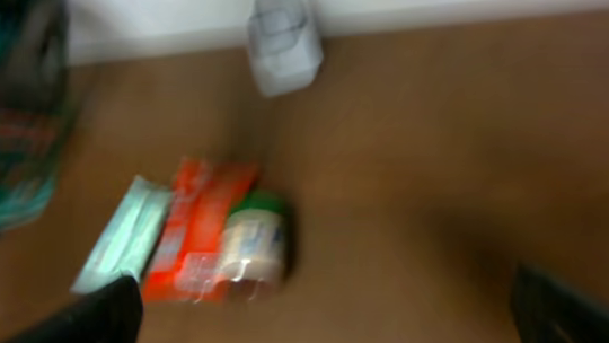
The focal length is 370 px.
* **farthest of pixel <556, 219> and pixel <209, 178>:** pixel <209, 178>
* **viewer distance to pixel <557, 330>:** 7.7 cm
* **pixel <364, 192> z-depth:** 43.8 cm
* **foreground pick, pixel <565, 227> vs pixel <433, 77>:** pixel <565, 227>
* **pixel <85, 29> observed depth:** 75.1 cm
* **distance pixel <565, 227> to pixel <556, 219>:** 1.1 cm
